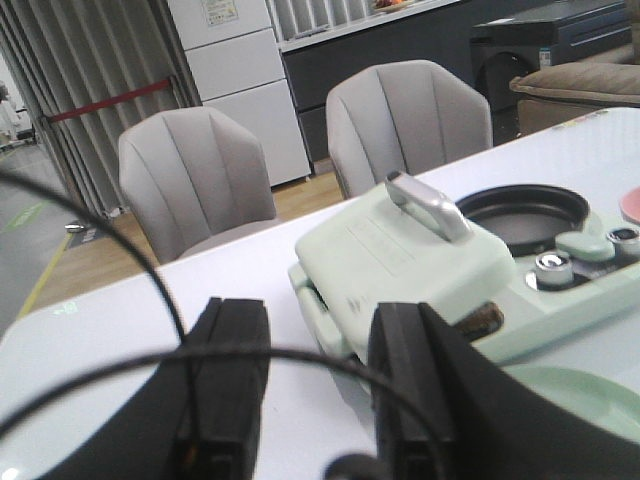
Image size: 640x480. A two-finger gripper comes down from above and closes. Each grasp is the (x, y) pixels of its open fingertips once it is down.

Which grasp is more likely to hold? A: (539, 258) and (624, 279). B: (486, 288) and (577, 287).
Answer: A

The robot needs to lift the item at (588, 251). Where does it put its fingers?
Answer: [[526, 267], [626, 268]]

